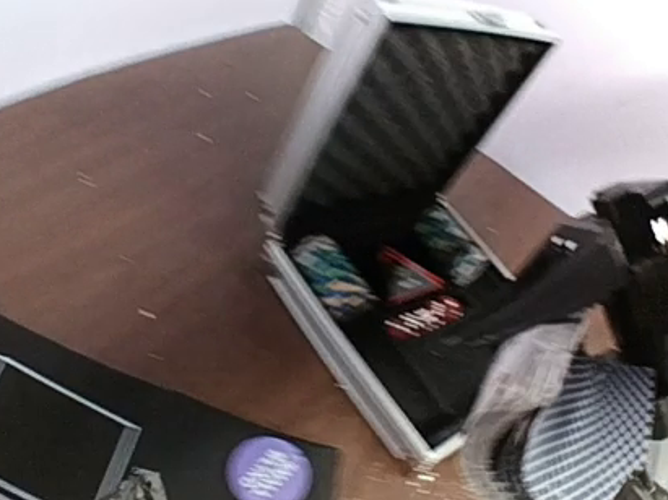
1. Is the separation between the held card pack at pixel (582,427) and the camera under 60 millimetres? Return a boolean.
false
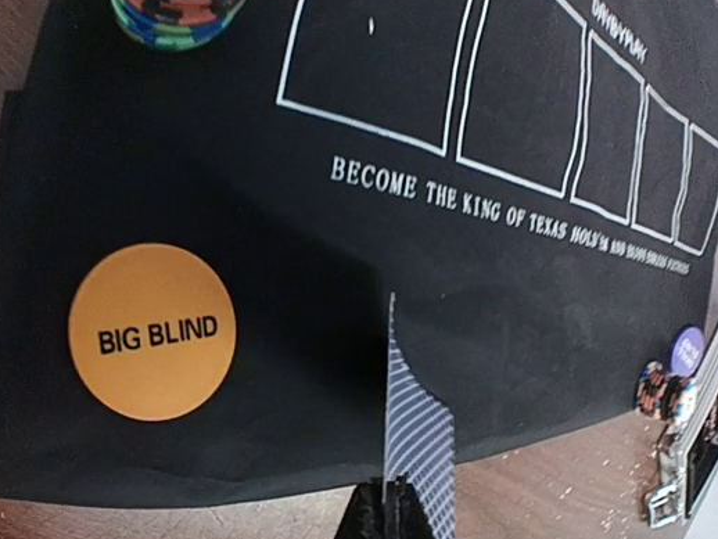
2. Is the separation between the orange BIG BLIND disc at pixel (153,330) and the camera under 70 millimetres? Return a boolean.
false
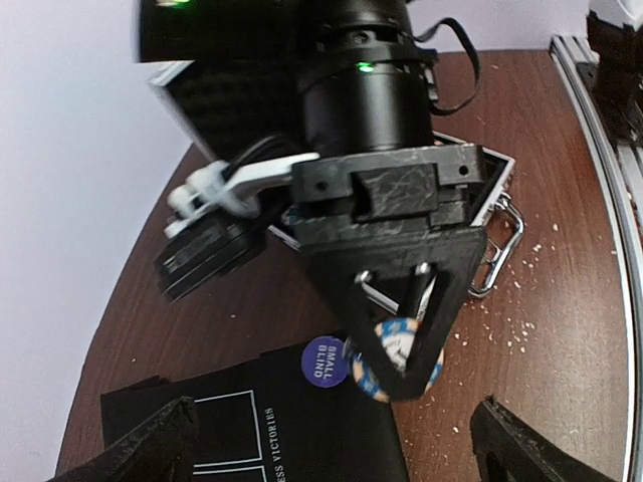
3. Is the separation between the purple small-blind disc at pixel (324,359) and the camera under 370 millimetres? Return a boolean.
true
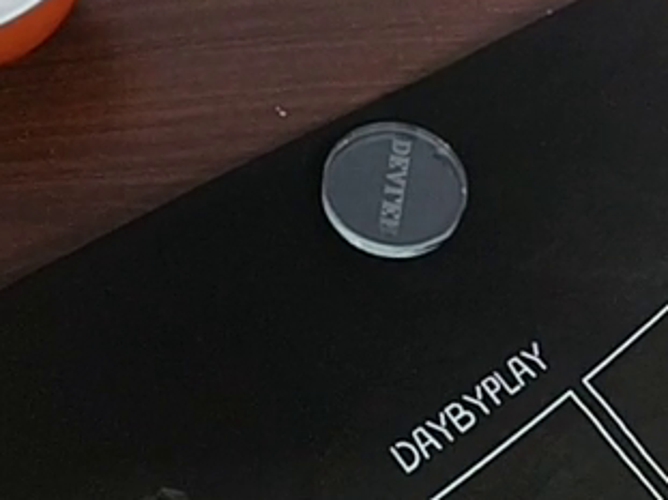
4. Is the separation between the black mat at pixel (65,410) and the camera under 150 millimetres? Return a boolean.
false
